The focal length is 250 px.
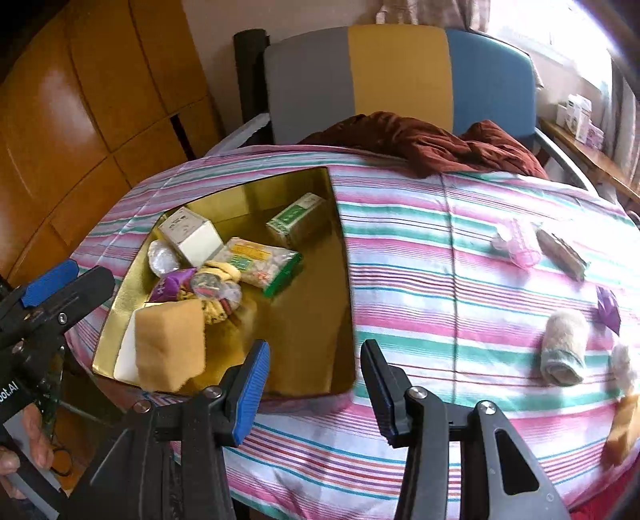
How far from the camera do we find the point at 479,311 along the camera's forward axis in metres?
0.195

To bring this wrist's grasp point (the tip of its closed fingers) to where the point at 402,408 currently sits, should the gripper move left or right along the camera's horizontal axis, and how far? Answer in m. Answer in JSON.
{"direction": "right", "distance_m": 0.028}

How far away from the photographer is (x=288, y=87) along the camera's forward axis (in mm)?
775

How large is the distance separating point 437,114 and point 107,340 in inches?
41.71

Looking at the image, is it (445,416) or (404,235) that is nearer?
(445,416)

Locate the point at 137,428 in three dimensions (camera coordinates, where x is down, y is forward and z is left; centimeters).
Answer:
(4.8, 5.2, 5.7)

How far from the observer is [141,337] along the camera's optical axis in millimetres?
142

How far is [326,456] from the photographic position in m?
0.149

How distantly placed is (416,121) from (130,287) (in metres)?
0.509

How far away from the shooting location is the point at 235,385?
8.1 centimetres

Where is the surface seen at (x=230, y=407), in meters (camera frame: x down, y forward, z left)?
(0.042, 0.071, 0.028)

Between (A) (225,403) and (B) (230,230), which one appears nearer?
(A) (225,403)

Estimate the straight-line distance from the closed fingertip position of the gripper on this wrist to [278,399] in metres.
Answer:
0.042

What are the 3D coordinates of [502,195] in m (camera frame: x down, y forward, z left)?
(-0.138, 0.295, -0.306)

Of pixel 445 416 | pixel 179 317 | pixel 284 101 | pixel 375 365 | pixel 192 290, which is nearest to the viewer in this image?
pixel 445 416

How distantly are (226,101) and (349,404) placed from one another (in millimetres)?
1571

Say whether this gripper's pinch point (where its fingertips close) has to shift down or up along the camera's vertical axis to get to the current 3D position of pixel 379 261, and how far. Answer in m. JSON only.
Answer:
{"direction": "up", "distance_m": 0.056}

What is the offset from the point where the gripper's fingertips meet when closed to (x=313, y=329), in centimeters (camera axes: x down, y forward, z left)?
(0.9, 9.2, 0.2)

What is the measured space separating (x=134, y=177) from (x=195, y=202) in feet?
2.698

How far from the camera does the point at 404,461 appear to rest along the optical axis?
133 mm

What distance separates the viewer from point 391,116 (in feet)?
1.212

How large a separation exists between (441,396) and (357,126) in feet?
1.581

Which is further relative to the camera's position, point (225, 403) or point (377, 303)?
point (377, 303)

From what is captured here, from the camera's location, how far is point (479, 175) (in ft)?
1.050

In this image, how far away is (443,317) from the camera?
0.198m

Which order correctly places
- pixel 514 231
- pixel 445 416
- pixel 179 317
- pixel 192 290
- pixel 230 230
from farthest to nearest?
pixel 230 230 > pixel 514 231 > pixel 192 290 > pixel 179 317 > pixel 445 416

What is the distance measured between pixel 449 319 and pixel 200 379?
0.240 m
